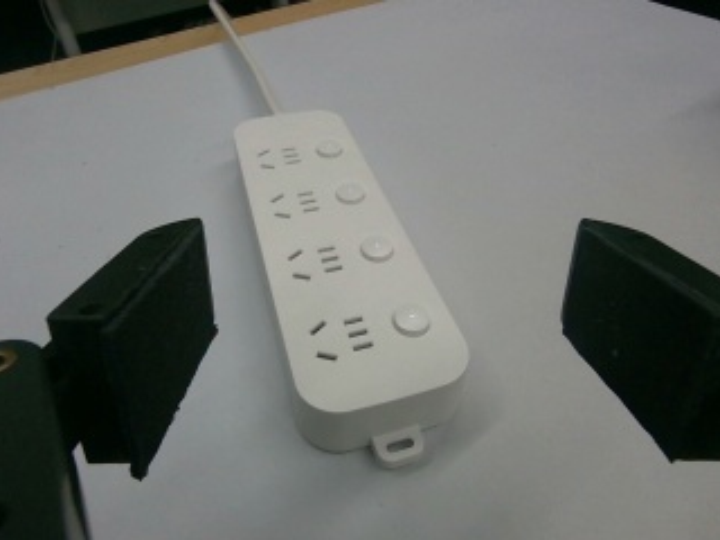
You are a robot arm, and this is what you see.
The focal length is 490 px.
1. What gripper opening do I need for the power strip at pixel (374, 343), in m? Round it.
0.07 m.
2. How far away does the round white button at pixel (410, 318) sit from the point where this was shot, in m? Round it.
0.19 m.
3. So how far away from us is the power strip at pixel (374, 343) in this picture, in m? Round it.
0.19 m.
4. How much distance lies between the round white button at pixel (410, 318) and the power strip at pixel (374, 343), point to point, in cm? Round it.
2 cm.
